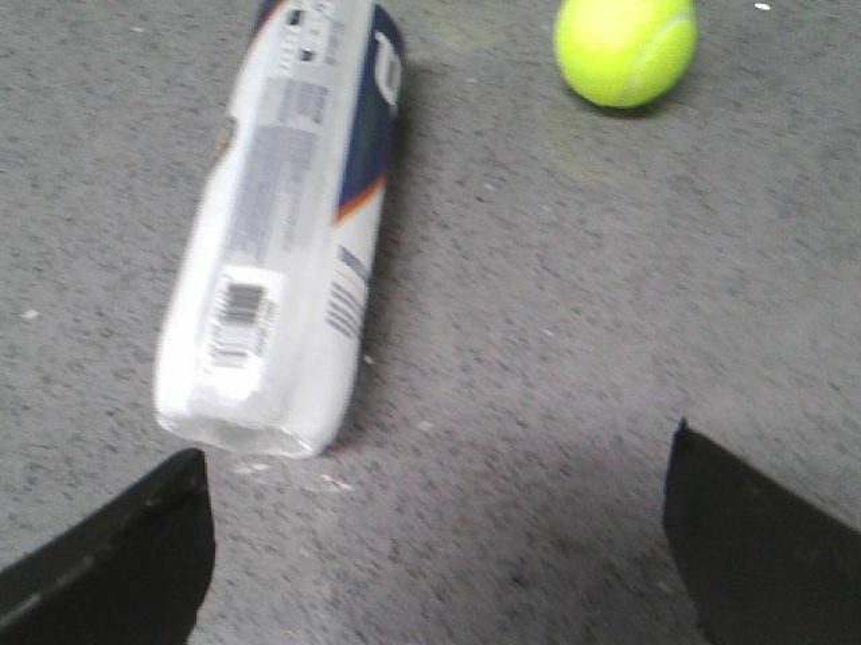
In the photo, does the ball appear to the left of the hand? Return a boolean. false
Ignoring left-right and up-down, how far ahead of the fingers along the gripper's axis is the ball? 9.2 inches
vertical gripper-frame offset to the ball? 2.9 inches up
